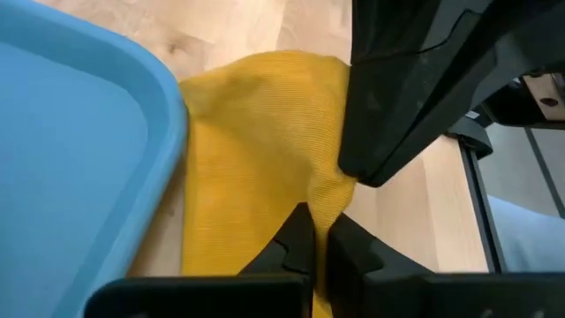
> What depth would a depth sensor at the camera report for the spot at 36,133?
~5.7 in
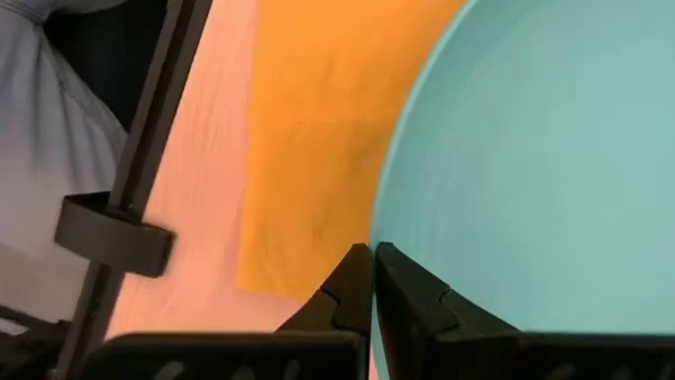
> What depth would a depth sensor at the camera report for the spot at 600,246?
~5.5 in
